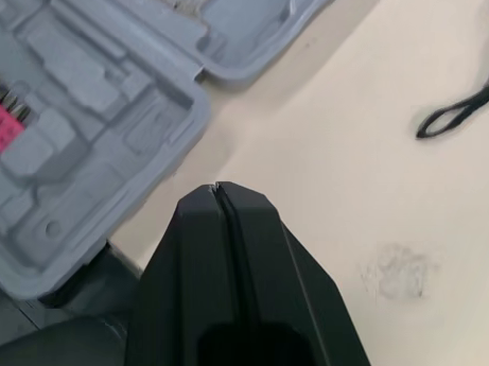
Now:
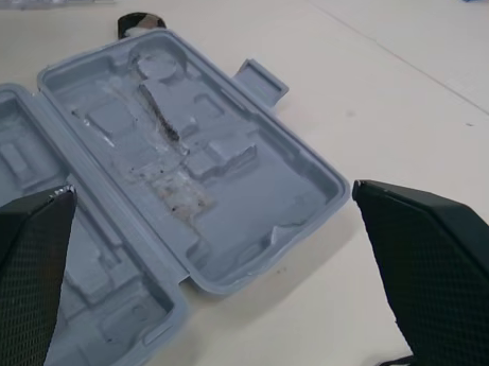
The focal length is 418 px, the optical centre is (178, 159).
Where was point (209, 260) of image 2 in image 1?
[227, 50]
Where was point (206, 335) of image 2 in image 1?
[237, 127]
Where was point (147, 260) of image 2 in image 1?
[156, 63]
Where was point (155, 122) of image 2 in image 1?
out of view
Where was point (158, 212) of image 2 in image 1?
[158, 12]
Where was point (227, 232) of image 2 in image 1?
[241, 16]
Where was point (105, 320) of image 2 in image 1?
[128, 134]
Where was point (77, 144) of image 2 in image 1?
out of view
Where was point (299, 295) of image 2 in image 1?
[334, 64]
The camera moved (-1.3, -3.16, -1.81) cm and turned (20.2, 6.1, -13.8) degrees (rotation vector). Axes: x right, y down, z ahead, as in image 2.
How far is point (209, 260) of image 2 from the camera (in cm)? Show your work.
In image 1: (227, 50)
Lens distortion: small
With the camera's turn undone = (227, 50) rotated by (-20.2, -6.1, 13.8) degrees = (188, 208)
Disparity in y = 208 - 260 = -52 px
Pixels from centre = 208 - 159 = 49 px
Depth = (focal length * move down - pixels from centre * move ahead) / disparity = (418 * (-3.16) - 49 * (-1.81)) / (-52) = (-1320.88 - (-88.69)) / (-52) = -1232.19 / (-52) = 23.7 cm
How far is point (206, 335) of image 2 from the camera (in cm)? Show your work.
In image 1: (237, 127)
Lens distortion: small
With the camera's turn undone = (237, 127) rotated by (-20.2, -6.1, 13.8) degrees = (181, 286)
Disparity in y = 286 - 335 = -49 px
Pixels from centre = 286 - 159 = 127 px
Depth = (focal length * move down - pixels from centre * move ahead) / disparity = (418 * (-3.16) - 127 * (-1.81)) / (-49) = (-1320.88 - (-229.87)) / (-49) = -1091.01 / (-49) = 22.3 cm
